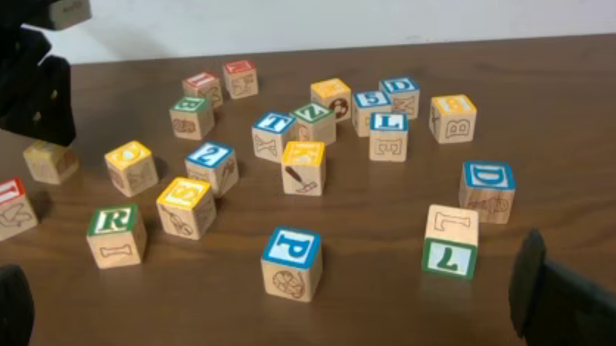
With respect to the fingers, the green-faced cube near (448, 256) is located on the right.
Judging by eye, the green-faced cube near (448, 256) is 11.4 inches from the camera.
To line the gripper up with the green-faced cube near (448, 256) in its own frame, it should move 4.3 inches right and 4.6 inches down.
